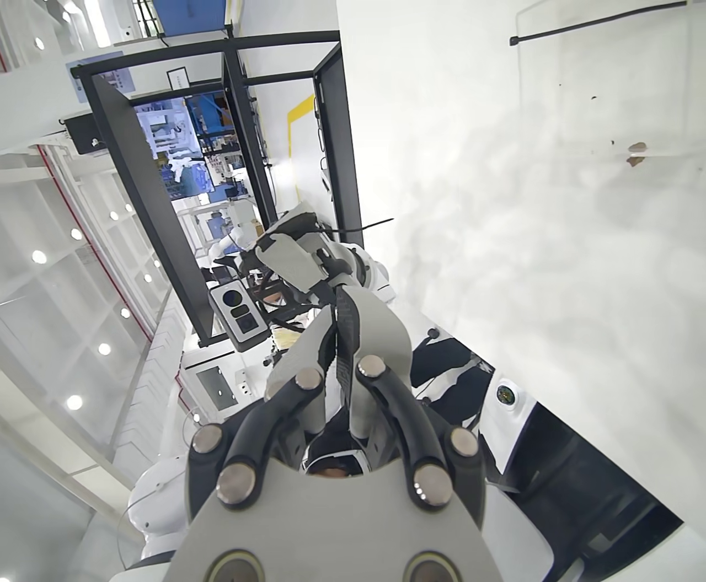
Compute the norm of the vector from point (x=91, y=157) to point (x=241, y=20). Answer in m.
=> 2.773 m.
At what distance from the camera does point (x=138, y=25) appear? Answer in m.
=> 2.879 m.
What's the spatial distance between point (x=374, y=248) and point (x=245, y=114)? Answer in m.
=> 0.538 m.
quick q: point (x=602, y=395) under 0.12 m from the cam? Reply YES or NO.
=> NO.
Estimate the true distance between point (x=138, y=25) and point (x=351, y=80). Answer in m.
=> 4.560 m.
